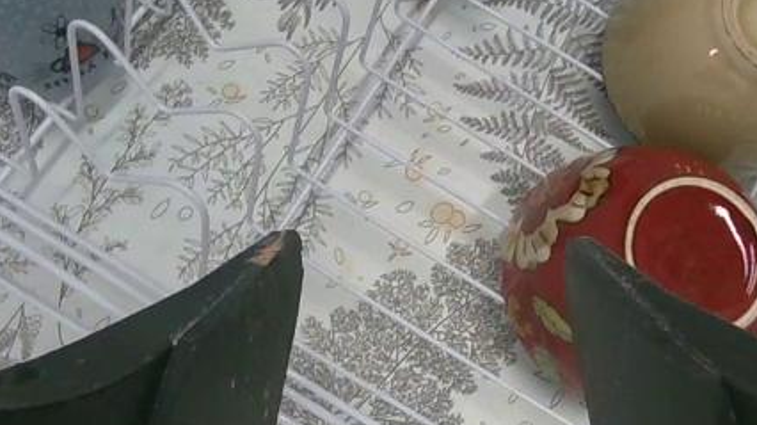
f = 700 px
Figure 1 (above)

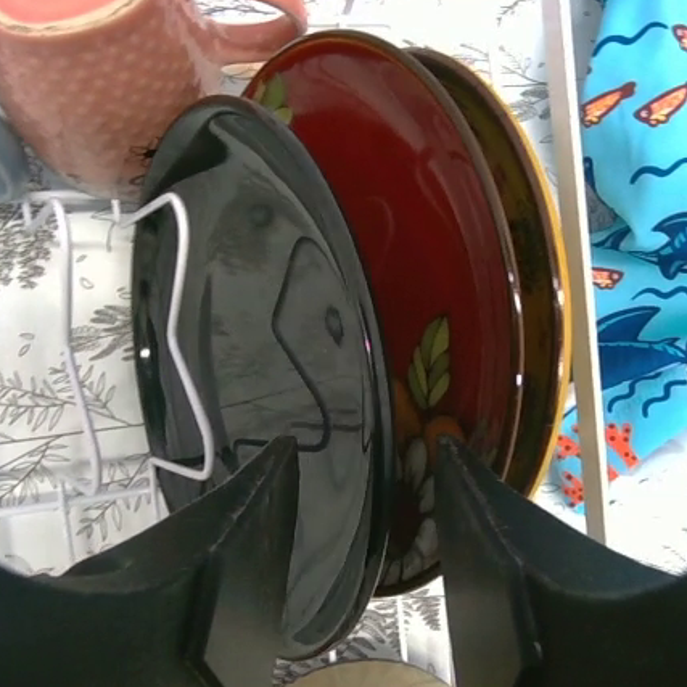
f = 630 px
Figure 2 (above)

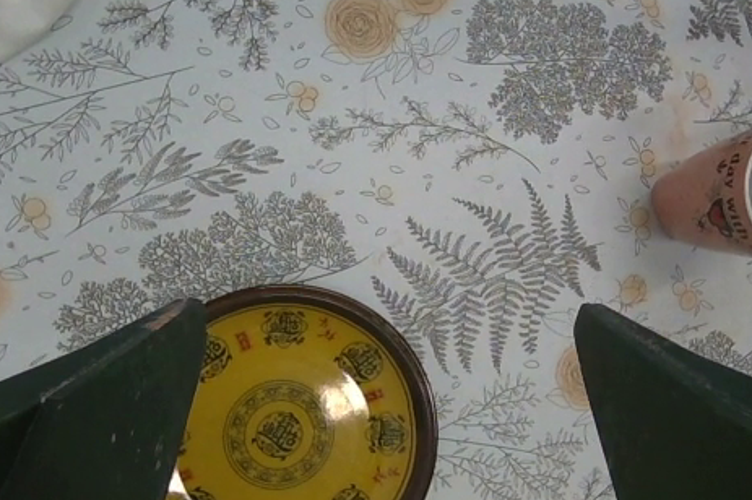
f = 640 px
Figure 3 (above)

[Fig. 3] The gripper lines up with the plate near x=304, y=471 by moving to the left.
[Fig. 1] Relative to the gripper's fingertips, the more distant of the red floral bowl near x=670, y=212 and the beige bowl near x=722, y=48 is the beige bowl.
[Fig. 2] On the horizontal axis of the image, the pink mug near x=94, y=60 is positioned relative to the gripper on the left.
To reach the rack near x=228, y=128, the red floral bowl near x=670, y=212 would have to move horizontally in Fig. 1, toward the left.
